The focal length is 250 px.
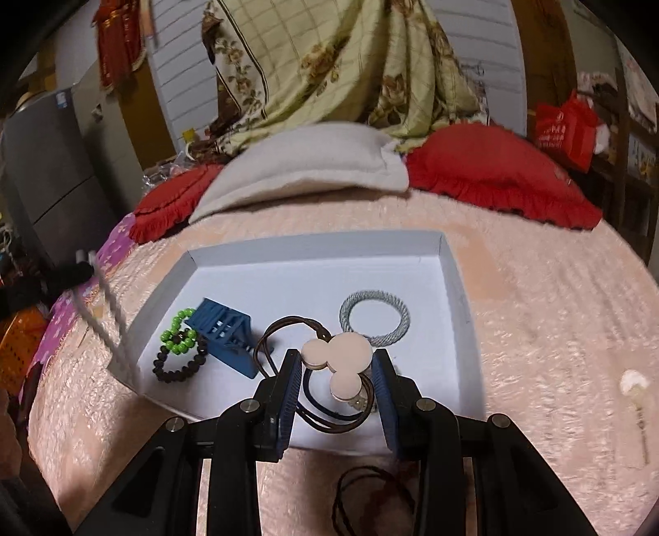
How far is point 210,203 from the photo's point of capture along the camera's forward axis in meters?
0.44

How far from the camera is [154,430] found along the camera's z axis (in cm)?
16.5

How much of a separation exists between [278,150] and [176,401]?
0.41m

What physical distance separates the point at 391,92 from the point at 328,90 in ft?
0.72

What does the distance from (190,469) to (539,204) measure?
0.46 meters

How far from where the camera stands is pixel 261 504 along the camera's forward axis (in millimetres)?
119

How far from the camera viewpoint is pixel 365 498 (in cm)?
11.6

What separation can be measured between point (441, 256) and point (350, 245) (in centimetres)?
9.8

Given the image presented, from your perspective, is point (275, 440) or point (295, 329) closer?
point (275, 440)

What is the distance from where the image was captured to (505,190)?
0.30m

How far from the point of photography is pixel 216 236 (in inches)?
15.82

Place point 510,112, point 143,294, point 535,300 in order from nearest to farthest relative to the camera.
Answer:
point 535,300
point 143,294
point 510,112

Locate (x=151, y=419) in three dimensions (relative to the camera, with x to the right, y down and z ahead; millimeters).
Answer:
(-170, 119, 173)

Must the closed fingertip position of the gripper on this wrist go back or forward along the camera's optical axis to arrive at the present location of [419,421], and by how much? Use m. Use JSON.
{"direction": "back", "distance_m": 0.057}

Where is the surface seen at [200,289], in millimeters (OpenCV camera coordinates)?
(-170, -5, 298)

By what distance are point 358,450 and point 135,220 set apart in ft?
2.29

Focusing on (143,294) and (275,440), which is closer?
(275,440)

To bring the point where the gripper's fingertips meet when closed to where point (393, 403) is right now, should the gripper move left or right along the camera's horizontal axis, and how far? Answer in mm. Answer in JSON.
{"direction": "right", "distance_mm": 21}

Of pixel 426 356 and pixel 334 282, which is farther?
pixel 334 282

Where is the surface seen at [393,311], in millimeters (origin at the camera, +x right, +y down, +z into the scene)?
(54, 16, 216)

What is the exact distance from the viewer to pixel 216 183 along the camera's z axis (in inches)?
17.47

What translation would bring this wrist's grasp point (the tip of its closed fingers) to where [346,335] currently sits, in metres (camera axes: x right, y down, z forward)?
(0.007, -0.015, 0.000)

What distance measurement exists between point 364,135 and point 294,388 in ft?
1.51

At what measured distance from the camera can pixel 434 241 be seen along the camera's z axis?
0.814ft

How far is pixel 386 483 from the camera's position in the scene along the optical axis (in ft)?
0.40

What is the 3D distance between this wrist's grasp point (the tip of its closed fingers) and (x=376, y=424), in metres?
0.06

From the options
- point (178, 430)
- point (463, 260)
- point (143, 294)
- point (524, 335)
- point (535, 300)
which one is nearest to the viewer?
point (178, 430)
